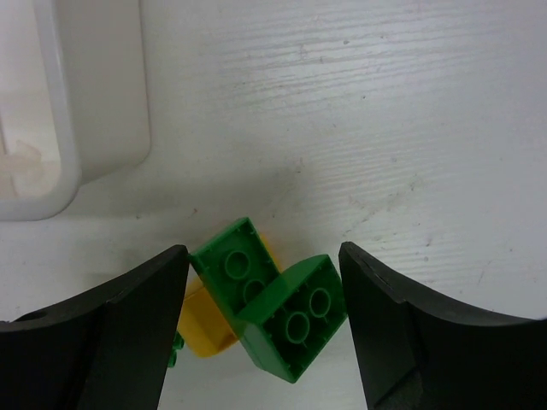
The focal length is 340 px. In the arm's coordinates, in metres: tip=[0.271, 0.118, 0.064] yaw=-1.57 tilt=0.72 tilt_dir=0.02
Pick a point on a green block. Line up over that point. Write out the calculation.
Green block: pixel (287, 324)
Going straight down, the gripper lands at: (264, 247)
Error right in the picture ≈ 0.010 m
Error up in the picture ≈ -0.023 m
Picture right, in the arm's axes = (cos(yaw), sin(yaw)) = (cos(-1.57), sin(-1.57)) = (0.001, -1.000)
Picture up, in the arm's axes = (-sin(yaw), cos(yaw)) = (1.000, 0.001)
Move = error right × picture right + error up × picture up = 0.010 × (0.001, -1.000) + (-0.023) × (1.000, 0.001) = (-0.023, -0.010) m
New position = tip + move = (0.271, 0.118) + (-0.023, -0.010) = (0.248, 0.108) m
Length of the move = √((-0.023)² + (-0.010)²) = 0.025 m
Lined up to begin with (within 0.02 m)? 0.025 ≥ 0.02, so no
